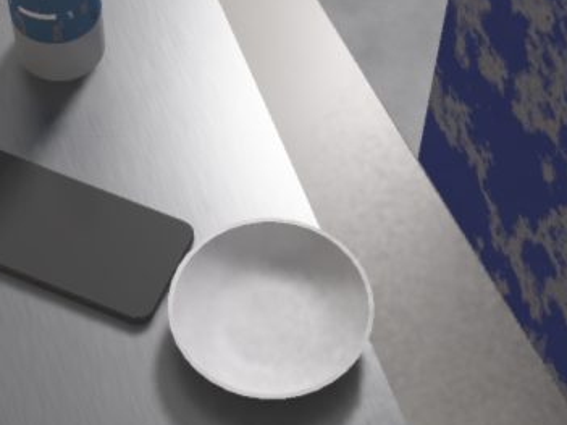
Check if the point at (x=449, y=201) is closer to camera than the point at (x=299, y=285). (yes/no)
no

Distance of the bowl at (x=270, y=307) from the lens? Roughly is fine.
0.97 m

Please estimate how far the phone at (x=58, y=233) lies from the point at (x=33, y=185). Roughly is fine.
0.04 m

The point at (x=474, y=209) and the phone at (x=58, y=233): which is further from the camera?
the point at (x=474, y=209)

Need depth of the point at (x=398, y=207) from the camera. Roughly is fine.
1.02 m

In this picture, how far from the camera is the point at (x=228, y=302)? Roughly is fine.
0.97 m

